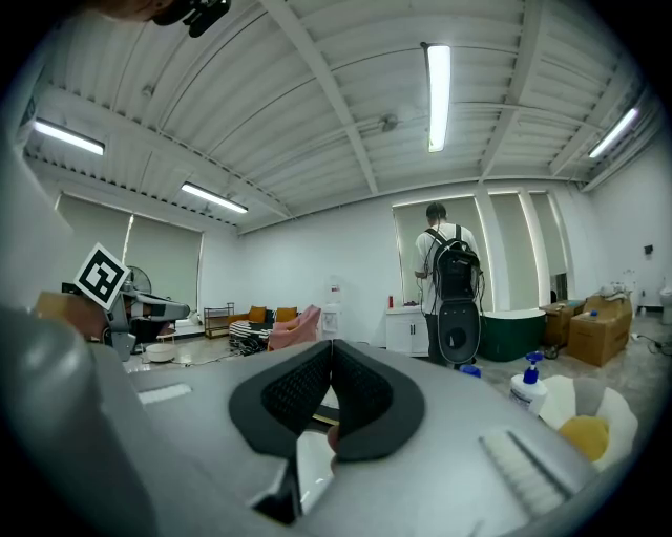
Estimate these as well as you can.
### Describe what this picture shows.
A wide-angle view of a white room with a ribbed ceiling and long lights, where someone wearing a black backpack stands with their back to the camera near a white cabinet, a dark green tub and cardboard boxes, with black gripper fingers in the foreground.

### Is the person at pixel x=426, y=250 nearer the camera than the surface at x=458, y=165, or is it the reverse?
the person at pixel x=426, y=250

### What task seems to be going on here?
Possibly cleaning, but it's unclear

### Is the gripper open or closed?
The gripper looks closed, with its finger tips together.

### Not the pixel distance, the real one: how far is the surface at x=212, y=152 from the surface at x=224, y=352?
~9.9ft

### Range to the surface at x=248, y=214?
~10.9ft

